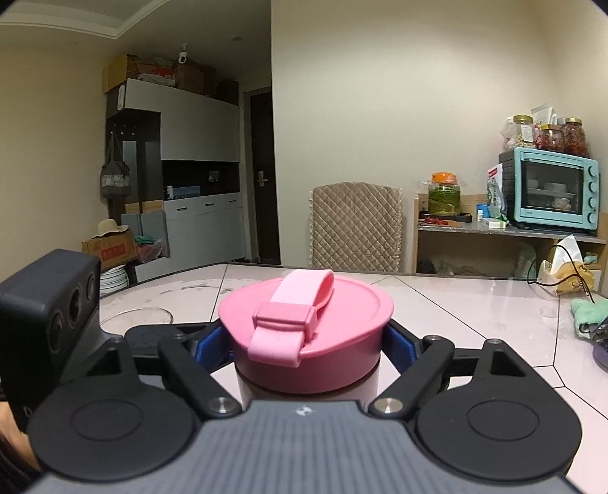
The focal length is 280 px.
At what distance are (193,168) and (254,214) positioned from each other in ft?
3.027

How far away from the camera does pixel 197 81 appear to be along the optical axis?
2.260m

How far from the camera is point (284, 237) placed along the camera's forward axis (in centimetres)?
159.3

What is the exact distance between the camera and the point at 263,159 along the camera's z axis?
3123mm

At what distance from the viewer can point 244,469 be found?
0.037 meters

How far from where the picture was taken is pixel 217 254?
2.846m

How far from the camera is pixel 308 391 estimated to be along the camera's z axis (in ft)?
0.358

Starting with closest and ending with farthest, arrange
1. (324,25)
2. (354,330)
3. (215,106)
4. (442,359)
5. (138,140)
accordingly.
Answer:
(442,359)
(354,330)
(324,25)
(138,140)
(215,106)

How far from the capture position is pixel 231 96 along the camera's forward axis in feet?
9.386

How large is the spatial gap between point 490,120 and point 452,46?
42.7cm

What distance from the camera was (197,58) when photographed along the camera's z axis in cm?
211.7

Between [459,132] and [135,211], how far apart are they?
8.462ft

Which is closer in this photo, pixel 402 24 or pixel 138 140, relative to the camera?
pixel 402 24

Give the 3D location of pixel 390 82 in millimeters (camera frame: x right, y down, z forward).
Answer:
(417, -855, 1162)

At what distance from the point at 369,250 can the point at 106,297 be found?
103.9cm

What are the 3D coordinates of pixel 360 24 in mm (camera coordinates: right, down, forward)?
(290, -1234, 1115)

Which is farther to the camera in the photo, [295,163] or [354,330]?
[295,163]
